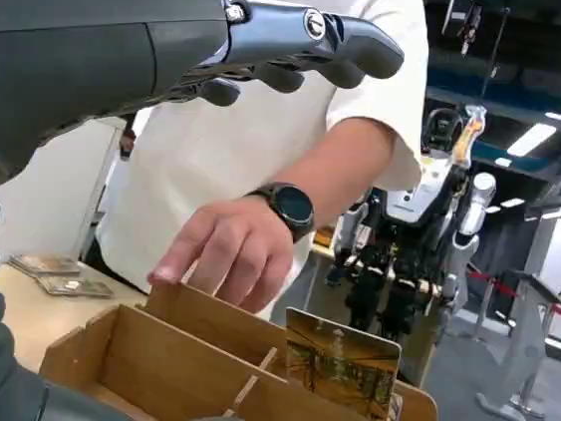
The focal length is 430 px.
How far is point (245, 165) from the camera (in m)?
0.650
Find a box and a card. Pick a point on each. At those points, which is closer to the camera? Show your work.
Box: pixel (177, 360), depth ≈ 24.5 cm
Card: pixel (342, 361), depth ≈ 19.6 cm
Depths: 19.6 < 24.5
Closer to the camera: card
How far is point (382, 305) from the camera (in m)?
2.059
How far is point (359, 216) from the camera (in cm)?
219.9
